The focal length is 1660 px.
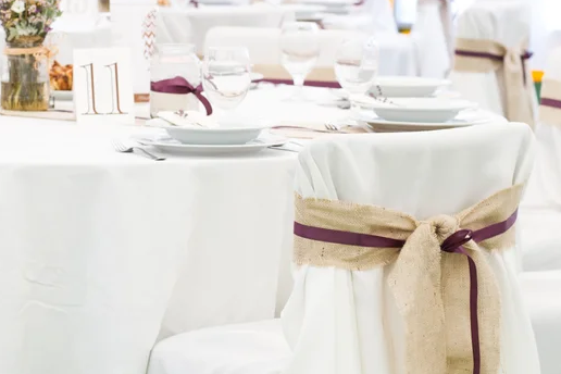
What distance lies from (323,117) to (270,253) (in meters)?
0.87

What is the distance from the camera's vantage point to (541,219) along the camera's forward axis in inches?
168

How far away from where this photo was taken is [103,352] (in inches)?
105

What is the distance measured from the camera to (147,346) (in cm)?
270

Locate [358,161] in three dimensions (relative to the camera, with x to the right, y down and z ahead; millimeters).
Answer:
(103, -34, 2200)

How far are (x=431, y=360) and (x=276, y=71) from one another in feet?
10.6

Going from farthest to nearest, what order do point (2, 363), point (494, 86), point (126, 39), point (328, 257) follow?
1. point (494, 86)
2. point (126, 39)
3. point (2, 363)
4. point (328, 257)

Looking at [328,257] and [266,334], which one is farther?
[266,334]

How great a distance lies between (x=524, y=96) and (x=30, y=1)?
10.8 ft

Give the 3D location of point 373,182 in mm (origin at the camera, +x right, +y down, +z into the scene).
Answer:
(125, -7, 2237)

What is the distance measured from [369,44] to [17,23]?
79 cm

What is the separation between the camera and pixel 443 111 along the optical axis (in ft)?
10.6

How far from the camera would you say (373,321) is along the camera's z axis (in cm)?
226

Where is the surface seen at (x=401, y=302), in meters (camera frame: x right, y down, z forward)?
(0.16, 0.15, 2.21)

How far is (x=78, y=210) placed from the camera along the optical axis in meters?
2.59

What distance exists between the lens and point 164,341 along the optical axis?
9.00 feet

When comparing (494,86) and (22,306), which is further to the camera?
(494,86)

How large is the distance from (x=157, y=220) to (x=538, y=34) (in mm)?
7968

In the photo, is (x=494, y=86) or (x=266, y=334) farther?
(x=494, y=86)

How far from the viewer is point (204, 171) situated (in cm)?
264

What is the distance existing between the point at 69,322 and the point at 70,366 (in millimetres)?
85

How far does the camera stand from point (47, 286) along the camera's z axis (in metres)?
2.63

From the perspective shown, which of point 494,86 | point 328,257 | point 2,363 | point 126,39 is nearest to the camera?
point 328,257
